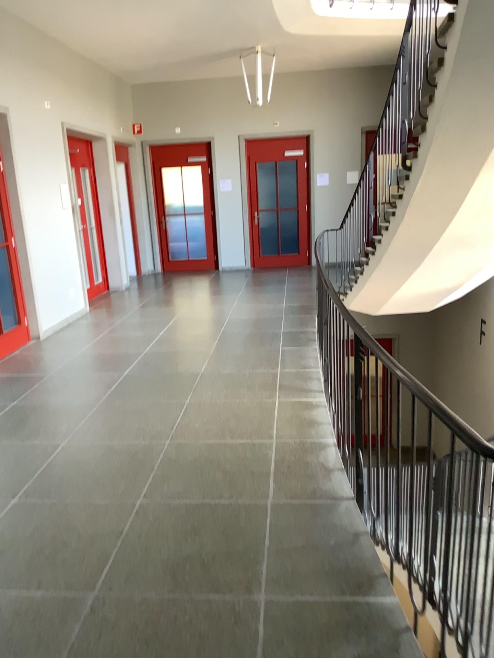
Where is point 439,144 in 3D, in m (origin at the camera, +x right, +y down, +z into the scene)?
(1.33, -1.22, 3.73)

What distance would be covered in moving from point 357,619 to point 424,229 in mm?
3556

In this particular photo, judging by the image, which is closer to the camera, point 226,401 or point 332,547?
point 332,547

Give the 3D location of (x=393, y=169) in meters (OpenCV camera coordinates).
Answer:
(1.23, -1.26, 4.53)

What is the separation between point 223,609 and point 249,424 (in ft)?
5.55

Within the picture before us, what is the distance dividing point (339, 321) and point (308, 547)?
1.44 m

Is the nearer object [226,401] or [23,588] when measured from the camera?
[23,588]

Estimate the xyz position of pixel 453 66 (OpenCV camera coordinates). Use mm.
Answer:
(1184, -1460, 3119)

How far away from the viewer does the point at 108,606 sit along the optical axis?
2125mm

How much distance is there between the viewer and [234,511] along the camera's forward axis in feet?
8.91

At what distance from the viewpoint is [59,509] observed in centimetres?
279

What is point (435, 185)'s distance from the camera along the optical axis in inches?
165

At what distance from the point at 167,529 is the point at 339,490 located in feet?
3.03

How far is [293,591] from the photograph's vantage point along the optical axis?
2170 mm

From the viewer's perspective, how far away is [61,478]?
3.09 m

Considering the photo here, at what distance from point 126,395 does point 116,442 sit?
81cm

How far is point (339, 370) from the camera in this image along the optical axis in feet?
10.8

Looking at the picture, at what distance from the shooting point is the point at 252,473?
3.09 meters

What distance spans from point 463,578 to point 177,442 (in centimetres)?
188

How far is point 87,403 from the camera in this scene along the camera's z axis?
13.7ft
